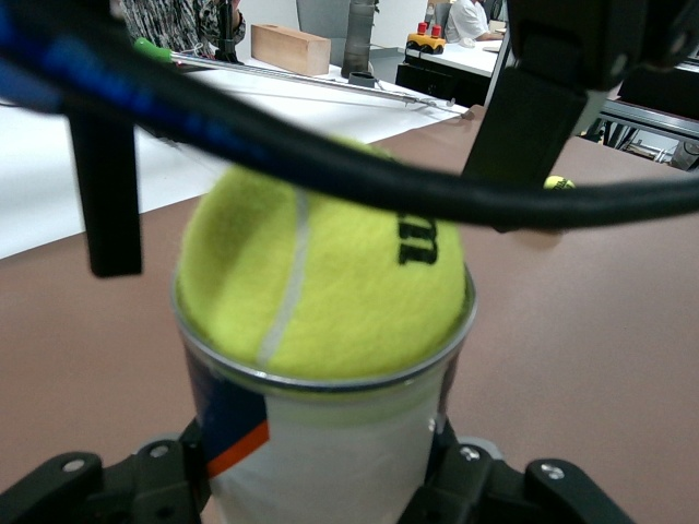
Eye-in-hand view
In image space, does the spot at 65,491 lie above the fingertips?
No.

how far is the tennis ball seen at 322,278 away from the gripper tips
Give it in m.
Estimated at 0.104 m.

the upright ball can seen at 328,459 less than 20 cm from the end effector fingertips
Yes

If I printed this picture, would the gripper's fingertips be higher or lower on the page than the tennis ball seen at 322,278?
The gripper's fingertips are lower in the picture.

